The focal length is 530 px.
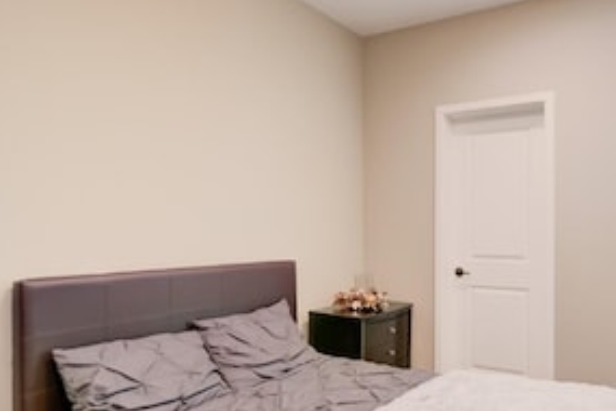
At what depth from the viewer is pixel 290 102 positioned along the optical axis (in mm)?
3593

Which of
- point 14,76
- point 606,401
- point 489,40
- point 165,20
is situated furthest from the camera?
point 489,40

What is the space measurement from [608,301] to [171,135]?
265 centimetres

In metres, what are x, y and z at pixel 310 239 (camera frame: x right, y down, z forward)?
(0.06, 0.24, 3.70)

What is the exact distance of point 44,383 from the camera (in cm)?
222

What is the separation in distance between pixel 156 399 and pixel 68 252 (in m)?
0.74

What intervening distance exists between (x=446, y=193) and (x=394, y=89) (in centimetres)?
92

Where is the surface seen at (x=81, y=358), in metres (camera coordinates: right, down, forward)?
(-0.83, 0.59, 2.21)

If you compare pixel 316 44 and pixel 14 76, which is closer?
pixel 14 76

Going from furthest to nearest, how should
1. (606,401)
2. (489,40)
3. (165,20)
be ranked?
1. (489,40)
2. (165,20)
3. (606,401)

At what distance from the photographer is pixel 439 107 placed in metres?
3.78

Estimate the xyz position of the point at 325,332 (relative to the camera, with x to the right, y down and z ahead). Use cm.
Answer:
(15, 83, 345)

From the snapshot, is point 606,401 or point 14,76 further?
point 14,76

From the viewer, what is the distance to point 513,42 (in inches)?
135

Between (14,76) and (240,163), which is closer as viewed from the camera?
(14,76)

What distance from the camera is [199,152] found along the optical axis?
2993 millimetres

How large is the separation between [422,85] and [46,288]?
275 centimetres

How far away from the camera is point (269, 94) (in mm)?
3438

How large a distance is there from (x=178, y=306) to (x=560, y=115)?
2.51m

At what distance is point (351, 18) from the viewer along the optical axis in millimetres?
3927

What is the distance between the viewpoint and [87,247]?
2510mm

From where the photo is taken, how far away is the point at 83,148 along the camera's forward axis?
99.6 inches

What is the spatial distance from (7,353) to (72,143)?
0.87m
